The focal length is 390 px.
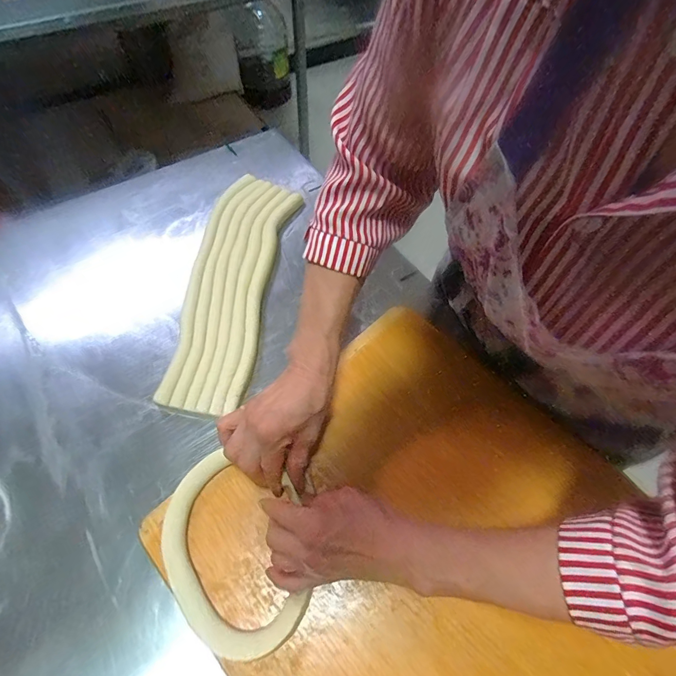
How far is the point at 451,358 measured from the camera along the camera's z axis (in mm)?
493

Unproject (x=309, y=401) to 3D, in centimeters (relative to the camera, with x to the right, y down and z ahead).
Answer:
(-2.7, 5.9, 36.1)

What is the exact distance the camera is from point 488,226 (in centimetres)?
25.9

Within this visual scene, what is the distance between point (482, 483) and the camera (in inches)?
16.30

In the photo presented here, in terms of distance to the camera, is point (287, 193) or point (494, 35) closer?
point (494, 35)

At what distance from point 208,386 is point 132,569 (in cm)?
18.8

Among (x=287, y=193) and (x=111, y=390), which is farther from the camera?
(x=287, y=193)

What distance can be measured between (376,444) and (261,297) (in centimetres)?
24.7

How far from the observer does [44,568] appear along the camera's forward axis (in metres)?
0.368

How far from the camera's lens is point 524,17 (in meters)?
0.196

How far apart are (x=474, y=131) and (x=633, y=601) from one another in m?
0.292

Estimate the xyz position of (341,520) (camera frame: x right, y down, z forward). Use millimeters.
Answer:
(3, 150, 317)

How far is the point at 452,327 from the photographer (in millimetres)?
508

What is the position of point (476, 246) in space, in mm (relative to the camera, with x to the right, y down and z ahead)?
(100, -66, 278)

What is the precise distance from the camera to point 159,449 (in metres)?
0.427

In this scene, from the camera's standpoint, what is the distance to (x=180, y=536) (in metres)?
0.363

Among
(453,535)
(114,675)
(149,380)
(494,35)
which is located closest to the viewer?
(494,35)

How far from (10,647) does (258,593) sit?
219mm

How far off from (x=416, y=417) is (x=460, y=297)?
0.155m

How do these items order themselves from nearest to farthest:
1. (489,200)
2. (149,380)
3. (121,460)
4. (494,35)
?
1. (494,35)
2. (489,200)
3. (121,460)
4. (149,380)

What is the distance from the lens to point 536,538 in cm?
26.6

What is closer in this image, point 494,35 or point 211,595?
point 494,35

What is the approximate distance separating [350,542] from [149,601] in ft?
0.690
